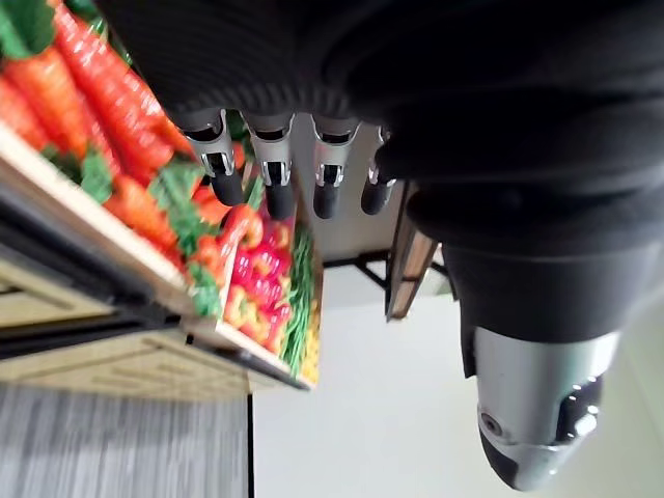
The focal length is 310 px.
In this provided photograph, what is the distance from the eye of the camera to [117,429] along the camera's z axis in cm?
101.4

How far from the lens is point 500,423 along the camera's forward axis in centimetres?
17.4

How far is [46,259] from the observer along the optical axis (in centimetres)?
25.5

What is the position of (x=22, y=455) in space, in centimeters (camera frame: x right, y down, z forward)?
(-75.0, 46.1, 72.2)

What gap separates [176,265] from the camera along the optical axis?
0.332m

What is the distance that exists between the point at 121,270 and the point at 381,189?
260 mm

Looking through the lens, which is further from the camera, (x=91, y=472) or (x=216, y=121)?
(x=91, y=472)

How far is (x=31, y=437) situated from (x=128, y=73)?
0.967 meters

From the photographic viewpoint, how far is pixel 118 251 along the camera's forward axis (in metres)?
0.276

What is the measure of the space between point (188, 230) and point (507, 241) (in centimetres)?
32.5

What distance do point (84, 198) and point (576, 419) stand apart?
0.325 metres

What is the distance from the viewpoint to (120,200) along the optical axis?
0.257 m

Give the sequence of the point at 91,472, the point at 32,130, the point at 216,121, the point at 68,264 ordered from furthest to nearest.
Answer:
the point at 91,472 → the point at 68,264 → the point at 32,130 → the point at 216,121

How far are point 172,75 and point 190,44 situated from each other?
13mm

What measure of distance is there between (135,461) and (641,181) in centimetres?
144.1

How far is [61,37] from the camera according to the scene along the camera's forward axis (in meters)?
0.199

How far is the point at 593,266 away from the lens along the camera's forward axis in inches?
3.10

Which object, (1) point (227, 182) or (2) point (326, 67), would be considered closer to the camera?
(2) point (326, 67)

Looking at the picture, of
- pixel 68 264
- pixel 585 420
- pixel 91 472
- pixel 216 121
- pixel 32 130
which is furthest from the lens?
pixel 91 472

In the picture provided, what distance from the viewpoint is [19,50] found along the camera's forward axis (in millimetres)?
178

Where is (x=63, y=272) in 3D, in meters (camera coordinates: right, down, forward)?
(-0.243, 0.011, 0.275)

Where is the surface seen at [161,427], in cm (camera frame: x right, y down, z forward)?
(-69.7, 65.2, 122.2)

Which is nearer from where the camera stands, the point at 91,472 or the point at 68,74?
the point at 68,74
